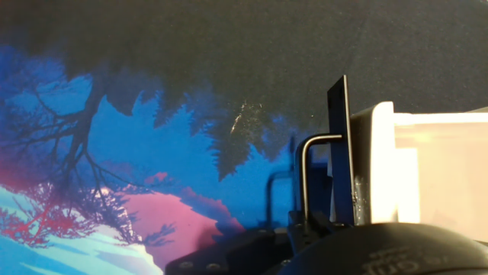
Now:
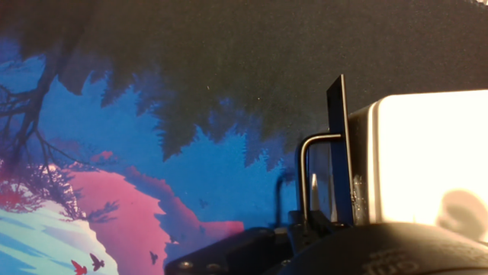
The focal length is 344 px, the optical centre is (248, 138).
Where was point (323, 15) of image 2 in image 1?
[373, 31]
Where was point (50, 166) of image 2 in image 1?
[103, 190]
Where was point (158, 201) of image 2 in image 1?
[215, 222]
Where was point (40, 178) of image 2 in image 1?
[92, 202]
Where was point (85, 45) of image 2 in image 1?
[133, 64]
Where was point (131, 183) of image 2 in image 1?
[187, 205]
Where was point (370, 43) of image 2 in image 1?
[419, 59]
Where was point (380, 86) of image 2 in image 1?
[429, 101]
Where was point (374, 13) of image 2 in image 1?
[422, 28]
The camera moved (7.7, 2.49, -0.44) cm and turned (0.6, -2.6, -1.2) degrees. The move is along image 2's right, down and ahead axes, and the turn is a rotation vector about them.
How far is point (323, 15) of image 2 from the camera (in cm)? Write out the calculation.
In image 1: (373, 31)
Lens distortion: small
Corrected for the turn = (373, 31) rotated by (-0.6, 2.6, 1.2) degrees = (393, 36)
Shift in x = 393 - 323 = 70 px
Pixels from centre = 393 - 248 = 145 px
Depth = (focal length * move right - pixels from centre * move ahead) / shift = (344 * 7.7 - 145 * (-0.44)) / 70 = (2648.8 - (-63.8)) / 70 = 2712.6 / 70 = 38.8 cm
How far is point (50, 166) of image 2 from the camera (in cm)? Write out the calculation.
In image 1: (103, 190)
Lens distortion: small
Corrected for the turn = (103, 190) rotated by (-0.6, 2.6, 1.2) degrees = (120, 190)
Shift in x = 120 - 50 = 70 px
Pixels from centre = 120 - 248 = -128 px
Depth = (focal length * move right - pixels from centre * move ahead) / shift = (344 * 7.7 - (-128) * (-0.44)) / 70 = (2648.8 - 56.32) / 70 = 2592.48 / 70 = 37.0 cm
